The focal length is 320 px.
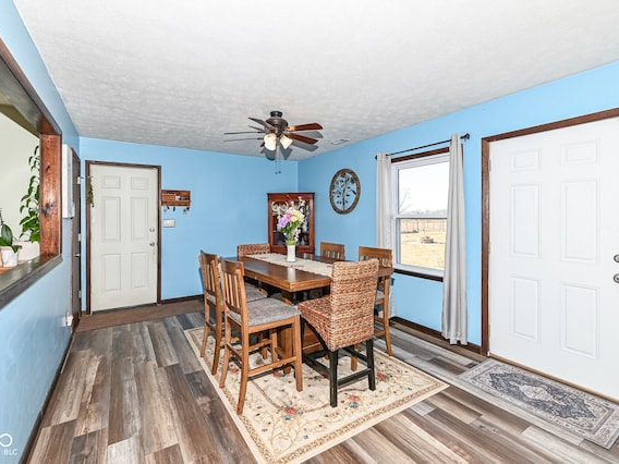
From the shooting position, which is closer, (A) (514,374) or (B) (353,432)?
(B) (353,432)

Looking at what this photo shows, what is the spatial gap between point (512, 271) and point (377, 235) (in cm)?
162

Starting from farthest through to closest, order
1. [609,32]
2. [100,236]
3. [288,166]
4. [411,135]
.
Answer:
1. [288,166]
2. [100,236]
3. [411,135]
4. [609,32]

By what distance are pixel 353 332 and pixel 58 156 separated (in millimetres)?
2787

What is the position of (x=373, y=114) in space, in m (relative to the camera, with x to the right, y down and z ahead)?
(0.68, -1.25, 3.46)

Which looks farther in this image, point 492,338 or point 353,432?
point 492,338

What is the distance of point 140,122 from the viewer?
3.73 m

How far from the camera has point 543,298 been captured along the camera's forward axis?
273 cm

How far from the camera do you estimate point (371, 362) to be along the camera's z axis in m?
2.50

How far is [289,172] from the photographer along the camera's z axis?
6111 mm

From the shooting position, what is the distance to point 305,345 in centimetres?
300

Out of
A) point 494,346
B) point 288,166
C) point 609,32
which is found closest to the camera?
point 609,32

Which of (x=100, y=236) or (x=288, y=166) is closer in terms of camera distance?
(x=100, y=236)

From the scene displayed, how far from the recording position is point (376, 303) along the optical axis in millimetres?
2980

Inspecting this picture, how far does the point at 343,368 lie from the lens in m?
2.85

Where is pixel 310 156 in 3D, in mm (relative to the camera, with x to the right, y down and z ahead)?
(15, -1311, 5618)

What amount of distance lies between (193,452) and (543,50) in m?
3.33

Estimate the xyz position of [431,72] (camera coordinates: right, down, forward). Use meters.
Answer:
(0.93, -1.22, 2.47)

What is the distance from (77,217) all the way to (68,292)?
46.9 inches

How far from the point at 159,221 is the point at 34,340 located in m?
3.11

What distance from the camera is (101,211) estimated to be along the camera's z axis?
4.60m

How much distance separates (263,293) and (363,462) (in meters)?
1.73

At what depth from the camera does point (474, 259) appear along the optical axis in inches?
126
